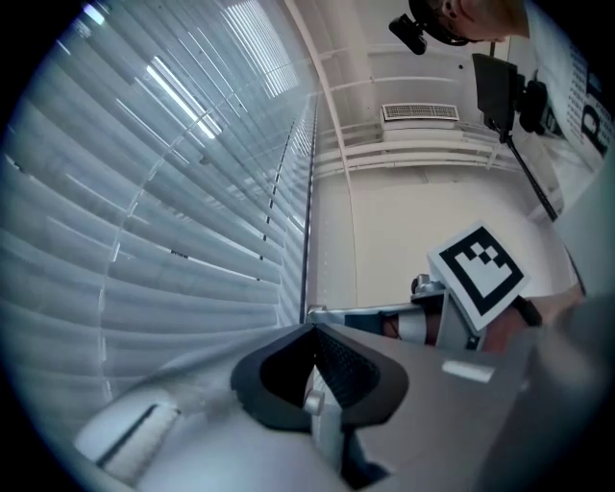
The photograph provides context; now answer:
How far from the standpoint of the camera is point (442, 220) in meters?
1.19

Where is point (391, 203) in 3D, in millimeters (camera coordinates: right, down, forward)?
(902, -487, 1431)

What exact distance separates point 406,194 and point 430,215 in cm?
35.9

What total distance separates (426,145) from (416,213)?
76.4 centimetres

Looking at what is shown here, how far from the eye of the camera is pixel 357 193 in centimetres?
158.9

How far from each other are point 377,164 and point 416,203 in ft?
1.99

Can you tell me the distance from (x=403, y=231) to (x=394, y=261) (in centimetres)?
33.9

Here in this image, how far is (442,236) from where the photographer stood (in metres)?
1.14

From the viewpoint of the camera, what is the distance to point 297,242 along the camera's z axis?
0.18 meters

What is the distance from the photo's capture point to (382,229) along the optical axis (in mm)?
1354

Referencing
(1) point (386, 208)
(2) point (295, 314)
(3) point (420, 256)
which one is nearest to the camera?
(2) point (295, 314)

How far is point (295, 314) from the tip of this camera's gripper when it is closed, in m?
0.06

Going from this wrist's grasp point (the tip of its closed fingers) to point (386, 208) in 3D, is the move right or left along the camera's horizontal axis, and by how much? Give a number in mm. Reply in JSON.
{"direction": "right", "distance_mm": 827}

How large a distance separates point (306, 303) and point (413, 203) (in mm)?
1750

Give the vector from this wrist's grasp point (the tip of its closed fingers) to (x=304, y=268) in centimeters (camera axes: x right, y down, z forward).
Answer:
(-1.4, -2.8, 6.4)

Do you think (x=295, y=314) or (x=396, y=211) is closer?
(x=295, y=314)

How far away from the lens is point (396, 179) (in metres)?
1.53

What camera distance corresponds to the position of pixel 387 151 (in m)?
1.28

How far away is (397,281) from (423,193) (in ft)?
3.55

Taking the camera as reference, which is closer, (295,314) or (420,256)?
(295,314)

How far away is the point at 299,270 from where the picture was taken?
17.4cm

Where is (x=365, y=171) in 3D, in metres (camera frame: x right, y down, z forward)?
(0.733, -0.992, 1.693)

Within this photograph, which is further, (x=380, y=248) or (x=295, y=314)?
(x=380, y=248)

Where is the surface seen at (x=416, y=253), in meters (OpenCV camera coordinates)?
(1.005, 0.053, 1.180)

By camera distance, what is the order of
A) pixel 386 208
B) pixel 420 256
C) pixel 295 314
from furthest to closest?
pixel 386 208 > pixel 420 256 > pixel 295 314

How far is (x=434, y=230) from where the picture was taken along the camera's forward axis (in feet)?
3.91
